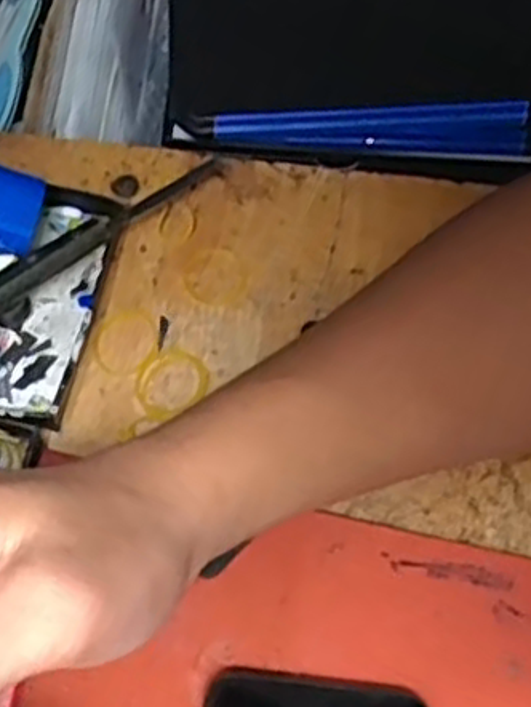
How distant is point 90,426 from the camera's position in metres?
0.387

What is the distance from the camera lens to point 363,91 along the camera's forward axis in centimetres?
49.2

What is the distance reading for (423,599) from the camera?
35.7cm

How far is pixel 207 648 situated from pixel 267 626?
0.075 feet

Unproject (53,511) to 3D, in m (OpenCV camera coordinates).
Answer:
(-0.054, 0.040, 0.246)

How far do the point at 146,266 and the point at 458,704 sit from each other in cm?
20.7

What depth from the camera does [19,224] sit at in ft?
1.276

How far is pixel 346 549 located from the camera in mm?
364

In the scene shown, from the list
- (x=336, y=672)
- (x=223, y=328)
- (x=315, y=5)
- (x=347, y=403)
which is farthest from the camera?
(x=315, y=5)

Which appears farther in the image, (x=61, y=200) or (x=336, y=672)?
(x=61, y=200)

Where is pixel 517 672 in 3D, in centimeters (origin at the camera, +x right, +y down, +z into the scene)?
(8.6, 11.0, 35.1)

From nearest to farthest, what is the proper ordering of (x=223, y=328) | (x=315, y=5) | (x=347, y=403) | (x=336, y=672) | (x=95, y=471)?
(x=95, y=471), (x=347, y=403), (x=336, y=672), (x=223, y=328), (x=315, y=5)

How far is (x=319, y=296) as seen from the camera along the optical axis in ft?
1.355

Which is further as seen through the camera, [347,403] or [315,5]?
[315,5]

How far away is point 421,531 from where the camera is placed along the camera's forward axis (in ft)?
1.226

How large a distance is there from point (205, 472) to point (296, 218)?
176mm

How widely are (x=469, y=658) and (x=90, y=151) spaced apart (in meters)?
0.261

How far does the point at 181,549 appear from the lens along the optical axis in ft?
0.880

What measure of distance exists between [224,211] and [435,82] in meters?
0.135

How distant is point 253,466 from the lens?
0.290m

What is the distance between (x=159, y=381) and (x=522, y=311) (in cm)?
14.4

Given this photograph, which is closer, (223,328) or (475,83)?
(223,328)

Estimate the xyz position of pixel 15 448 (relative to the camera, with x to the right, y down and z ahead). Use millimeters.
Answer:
(-96, 37, 373)
